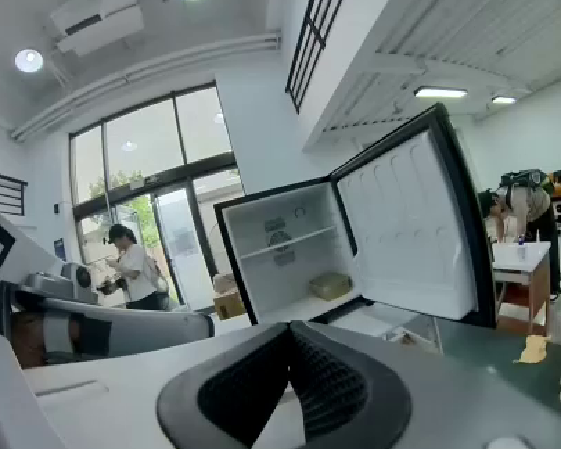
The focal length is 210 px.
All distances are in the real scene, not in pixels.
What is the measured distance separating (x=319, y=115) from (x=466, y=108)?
2.853 metres

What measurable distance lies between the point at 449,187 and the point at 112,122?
5021 millimetres

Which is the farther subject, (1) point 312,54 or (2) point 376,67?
(1) point 312,54

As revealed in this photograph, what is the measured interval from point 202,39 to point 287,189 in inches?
147.16

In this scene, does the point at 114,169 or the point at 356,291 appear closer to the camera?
the point at 356,291

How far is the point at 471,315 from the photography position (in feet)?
1.019

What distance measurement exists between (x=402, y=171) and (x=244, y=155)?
10.419ft

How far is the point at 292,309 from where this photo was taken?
725 millimetres

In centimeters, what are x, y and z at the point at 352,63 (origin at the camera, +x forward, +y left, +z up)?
(152.0, -62.4, 143.1)

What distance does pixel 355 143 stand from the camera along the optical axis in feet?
11.264

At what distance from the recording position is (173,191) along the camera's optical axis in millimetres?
3411

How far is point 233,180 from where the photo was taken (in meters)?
3.465

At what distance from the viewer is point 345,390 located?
0.064 metres

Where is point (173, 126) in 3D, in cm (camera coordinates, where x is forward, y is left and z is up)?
(336.7, 193.1, 175.3)

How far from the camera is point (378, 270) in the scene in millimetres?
561

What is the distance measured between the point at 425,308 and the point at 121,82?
4.730m

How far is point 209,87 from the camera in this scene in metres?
3.424

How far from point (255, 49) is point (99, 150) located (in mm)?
3470

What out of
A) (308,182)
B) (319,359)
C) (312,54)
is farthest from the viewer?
(312,54)

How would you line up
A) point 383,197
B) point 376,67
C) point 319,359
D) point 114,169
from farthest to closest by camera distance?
point 114,169
point 376,67
point 383,197
point 319,359

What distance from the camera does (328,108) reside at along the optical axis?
89.20 inches

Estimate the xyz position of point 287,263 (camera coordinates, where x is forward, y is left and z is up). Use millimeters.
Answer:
(822, -27, -157)

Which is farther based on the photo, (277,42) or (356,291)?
(277,42)
